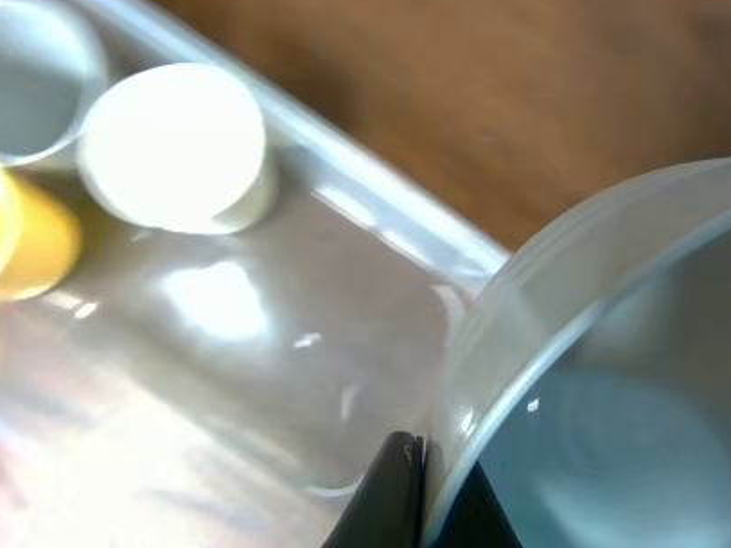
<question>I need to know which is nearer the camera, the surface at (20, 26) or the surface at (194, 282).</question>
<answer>The surface at (20, 26)</answer>
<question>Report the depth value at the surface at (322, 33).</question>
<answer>14.5 inches</answer>
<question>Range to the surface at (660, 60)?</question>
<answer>14.2 inches</answer>
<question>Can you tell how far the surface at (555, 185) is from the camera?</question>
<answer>14.1 inches</answer>
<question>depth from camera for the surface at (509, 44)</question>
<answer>14.3 inches</answer>
